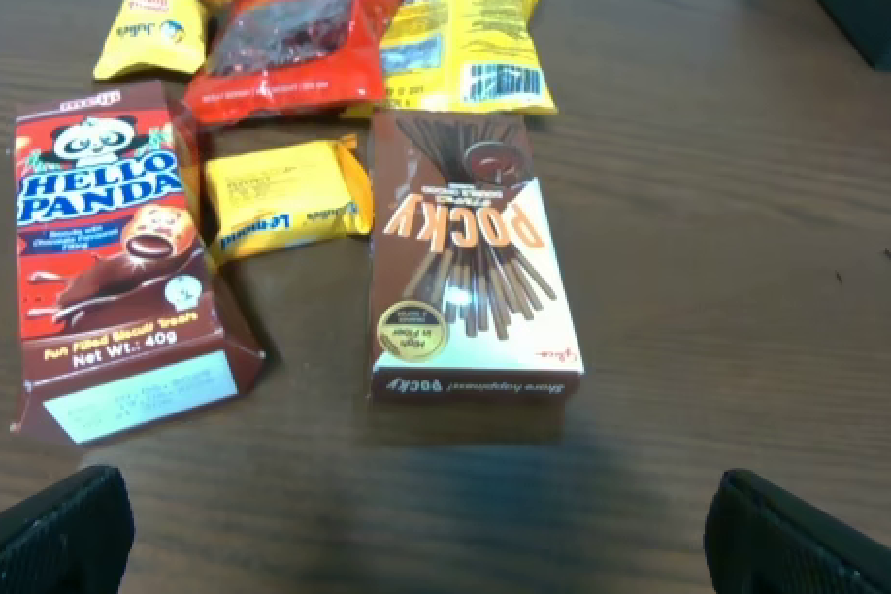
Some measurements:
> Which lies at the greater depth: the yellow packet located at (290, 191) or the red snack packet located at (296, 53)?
Looks like the red snack packet.
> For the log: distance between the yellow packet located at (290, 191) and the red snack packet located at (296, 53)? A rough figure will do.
Roughly 0.09 meters in a straight line.
